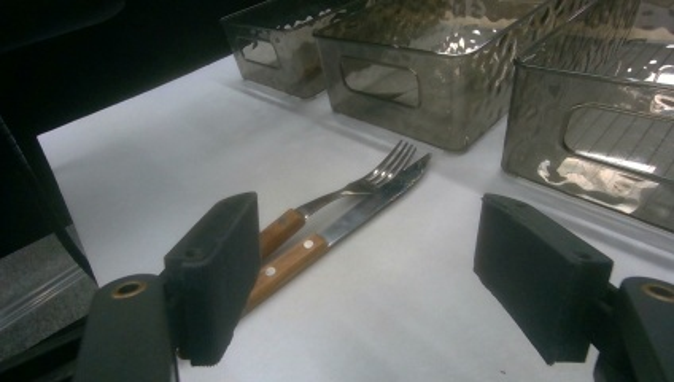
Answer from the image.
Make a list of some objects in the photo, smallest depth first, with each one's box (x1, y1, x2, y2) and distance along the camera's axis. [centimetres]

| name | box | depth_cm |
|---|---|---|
| clear gray plastic bin | [502, 0, 674, 231] | 17.3 |
| knife with wooden handle | [245, 154, 431, 312] | 19.7 |
| fork with wooden handle | [261, 140, 416, 261] | 20.9 |
| clear gray plastic bin | [315, 0, 587, 151] | 23.0 |
| clear gray plastic bin | [221, 0, 367, 99] | 36.0 |

